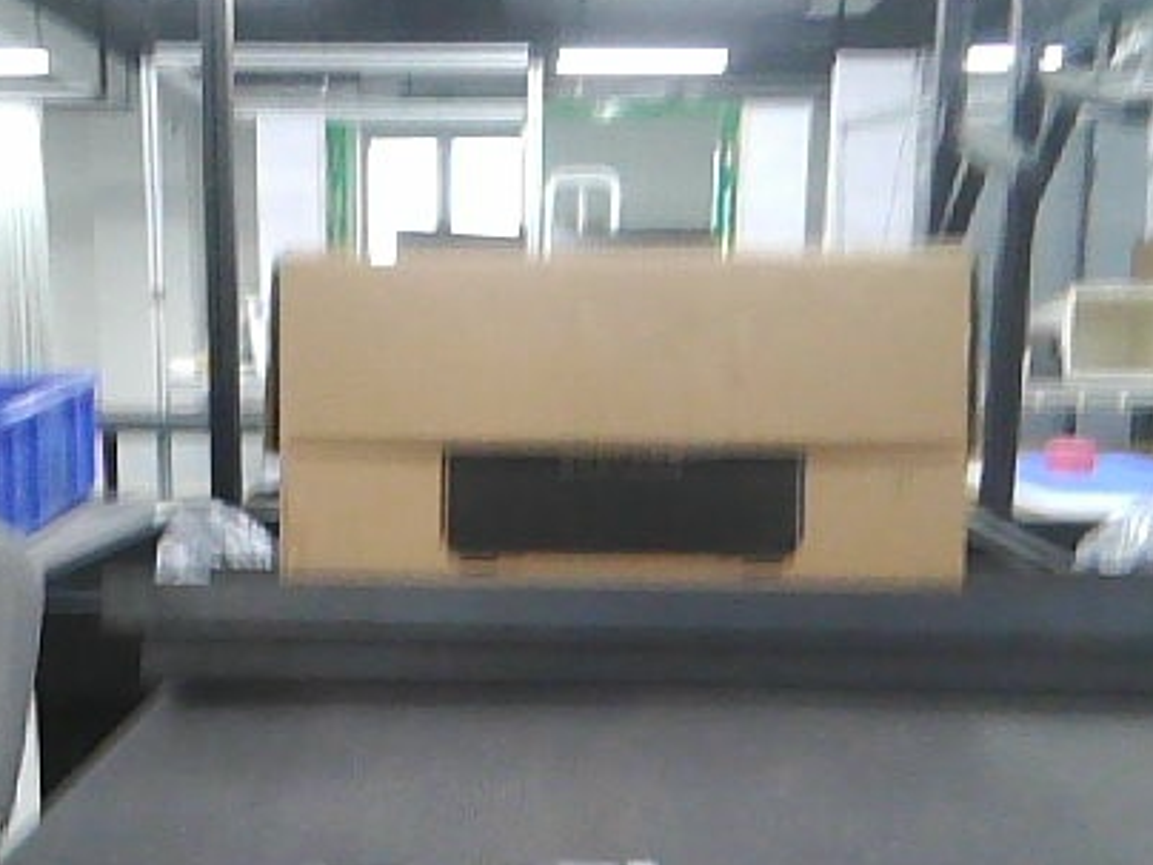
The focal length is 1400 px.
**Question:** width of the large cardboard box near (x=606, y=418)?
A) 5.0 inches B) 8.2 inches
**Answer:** B) 8.2 inches

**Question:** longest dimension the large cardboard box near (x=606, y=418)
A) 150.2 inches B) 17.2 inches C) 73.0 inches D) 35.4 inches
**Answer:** B) 17.2 inches

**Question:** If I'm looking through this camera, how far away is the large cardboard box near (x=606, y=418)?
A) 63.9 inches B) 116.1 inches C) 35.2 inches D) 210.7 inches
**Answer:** C) 35.2 inches

